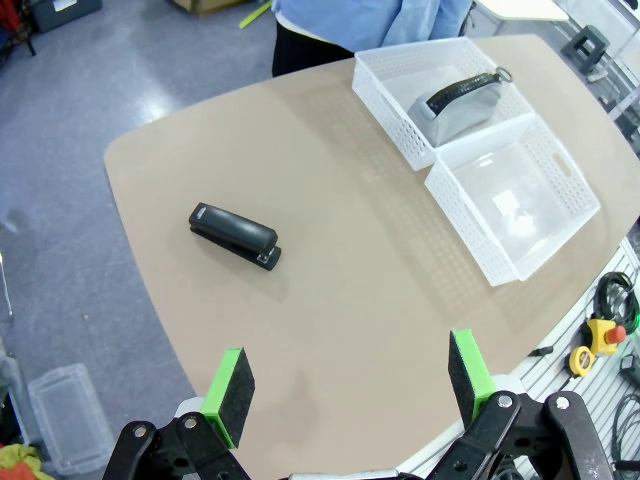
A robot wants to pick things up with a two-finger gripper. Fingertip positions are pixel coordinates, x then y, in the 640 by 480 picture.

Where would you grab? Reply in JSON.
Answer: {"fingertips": [[224, 257], [240, 210]]}

